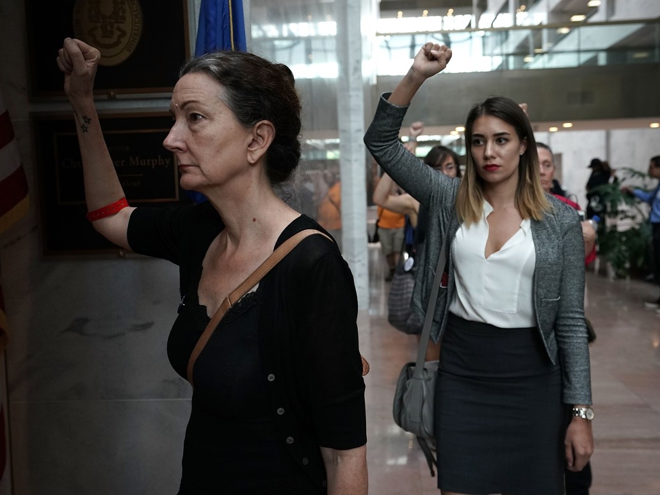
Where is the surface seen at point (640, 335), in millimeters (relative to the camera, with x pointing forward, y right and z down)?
(8845, 3851, 1088)

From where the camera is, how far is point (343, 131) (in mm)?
10773

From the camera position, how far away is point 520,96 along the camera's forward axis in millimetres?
19018

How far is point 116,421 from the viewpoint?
3.24m

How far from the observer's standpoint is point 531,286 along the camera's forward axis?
278 cm

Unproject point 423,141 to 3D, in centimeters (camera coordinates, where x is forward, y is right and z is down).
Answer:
(2650, 347, -395)

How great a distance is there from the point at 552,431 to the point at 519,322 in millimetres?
469

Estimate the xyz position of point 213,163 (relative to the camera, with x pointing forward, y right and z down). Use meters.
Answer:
(1.72, -0.28, -0.20)

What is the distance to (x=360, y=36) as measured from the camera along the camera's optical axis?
37.6 feet

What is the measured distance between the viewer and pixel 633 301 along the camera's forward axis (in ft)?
37.8

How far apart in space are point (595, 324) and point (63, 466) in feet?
26.2

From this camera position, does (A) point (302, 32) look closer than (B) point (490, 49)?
Yes

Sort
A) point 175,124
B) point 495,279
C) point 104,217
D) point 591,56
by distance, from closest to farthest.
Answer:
1. point 175,124
2. point 104,217
3. point 495,279
4. point 591,56

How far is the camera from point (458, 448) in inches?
113

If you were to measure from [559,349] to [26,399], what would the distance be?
2356 millimetres

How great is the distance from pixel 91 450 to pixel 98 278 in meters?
0.79

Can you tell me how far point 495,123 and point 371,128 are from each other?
20.1 inches

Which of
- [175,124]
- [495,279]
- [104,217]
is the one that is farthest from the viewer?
[495,279]

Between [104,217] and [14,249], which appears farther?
[14,249]

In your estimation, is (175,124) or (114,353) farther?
(114,353)

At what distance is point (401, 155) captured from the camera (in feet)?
9.75

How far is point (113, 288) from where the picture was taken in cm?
322

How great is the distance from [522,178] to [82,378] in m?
2.14
